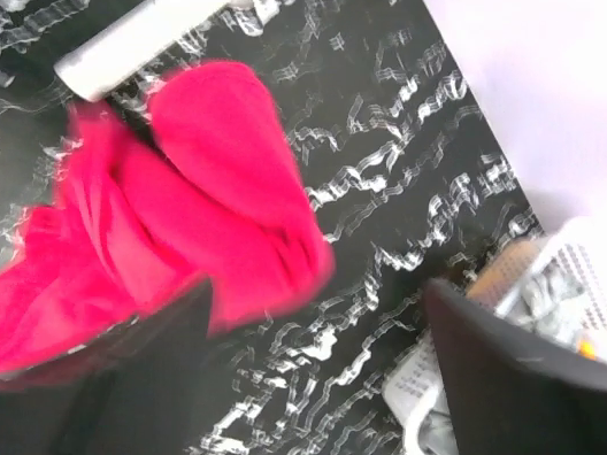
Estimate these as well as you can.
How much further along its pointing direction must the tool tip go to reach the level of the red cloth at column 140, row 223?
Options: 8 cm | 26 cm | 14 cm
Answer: 14 cm
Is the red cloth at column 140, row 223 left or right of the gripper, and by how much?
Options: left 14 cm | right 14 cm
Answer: left 14 cm
